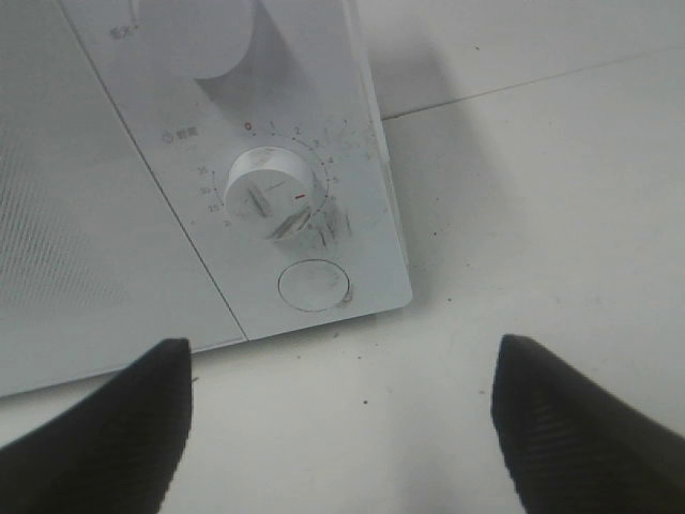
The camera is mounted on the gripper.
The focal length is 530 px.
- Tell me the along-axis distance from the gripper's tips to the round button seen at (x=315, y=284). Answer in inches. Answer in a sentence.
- Moving straight along its axis, the tool tip reaches the level of the round button seen at (x=315, y=284) after 5.5 in.
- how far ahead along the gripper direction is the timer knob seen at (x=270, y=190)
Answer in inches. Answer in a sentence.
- Measured along the approach axis, the fingertips are short of the timer knob seen at (x=270, y=190) by 4.2 in.
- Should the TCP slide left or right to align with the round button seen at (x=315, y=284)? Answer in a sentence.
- With the gripper as reference, the round button seen at (x=315, y=284) sits to the left.
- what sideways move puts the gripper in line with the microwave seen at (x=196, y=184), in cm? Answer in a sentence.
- Taken left-right from the claw, the microwave seen at (x=196, y=184) is located 6.0 cm left.
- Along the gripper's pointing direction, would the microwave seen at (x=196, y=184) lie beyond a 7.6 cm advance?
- Yep
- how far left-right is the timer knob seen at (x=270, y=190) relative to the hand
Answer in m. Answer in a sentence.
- Lining my fingers up with the timer knob seen at (x=270, y=190) takes a sideways move of 0.027 m left.
